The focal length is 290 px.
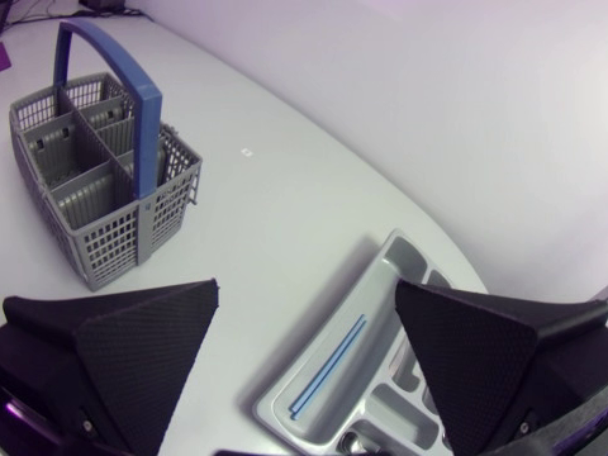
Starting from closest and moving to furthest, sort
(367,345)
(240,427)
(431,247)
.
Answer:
(240,427) < (367,345) < (431,247)

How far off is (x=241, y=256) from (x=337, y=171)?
1.038ft

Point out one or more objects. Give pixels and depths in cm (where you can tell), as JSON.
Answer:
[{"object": "thin blue stick", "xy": [331, 365], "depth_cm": 31.7}, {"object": "blue-handled cutlery basket", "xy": [107, 202], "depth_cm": 24.1}, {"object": "grey drawer organizer", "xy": [388, 248]}]

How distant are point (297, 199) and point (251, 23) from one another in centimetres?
52.3

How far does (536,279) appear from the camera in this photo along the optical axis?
0.627 meters

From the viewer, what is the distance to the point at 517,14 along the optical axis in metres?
0.343

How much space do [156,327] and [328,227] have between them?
41.9 centimetres

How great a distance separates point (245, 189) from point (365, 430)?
1.225 ft

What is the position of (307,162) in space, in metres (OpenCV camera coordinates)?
(0.006, -0.129, 0.561)

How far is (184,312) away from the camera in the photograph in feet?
0.255

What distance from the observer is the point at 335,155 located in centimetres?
63.3

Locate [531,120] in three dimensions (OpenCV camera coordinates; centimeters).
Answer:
(50.1, -22.9, 45.5)

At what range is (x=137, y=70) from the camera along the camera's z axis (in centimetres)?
15.0

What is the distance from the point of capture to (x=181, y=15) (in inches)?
26.28

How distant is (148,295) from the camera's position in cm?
6.5

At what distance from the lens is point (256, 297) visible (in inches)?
13.29

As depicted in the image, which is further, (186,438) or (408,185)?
(408,185)

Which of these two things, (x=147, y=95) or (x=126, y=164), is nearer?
(x=147, y=95)
